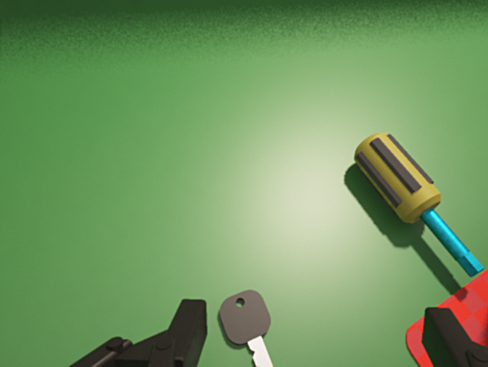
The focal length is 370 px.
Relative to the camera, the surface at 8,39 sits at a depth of 9.9in.
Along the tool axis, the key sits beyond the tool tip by 0.9in.
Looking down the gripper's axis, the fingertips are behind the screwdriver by 2.7in.
